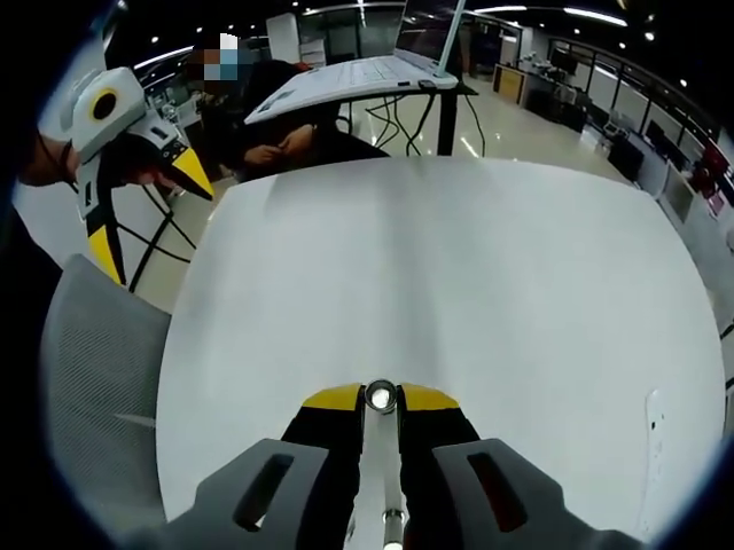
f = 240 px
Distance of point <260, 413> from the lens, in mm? Roughly 168 millimeters.
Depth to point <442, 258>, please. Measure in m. Roughly 0.245 meters.
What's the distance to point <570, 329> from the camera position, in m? Roughly 0.188 meters.
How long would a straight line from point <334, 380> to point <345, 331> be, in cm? Roughly 4.5 centimeters.
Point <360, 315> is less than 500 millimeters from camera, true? Yes.
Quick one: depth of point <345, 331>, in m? Roughly 0.208 meters.
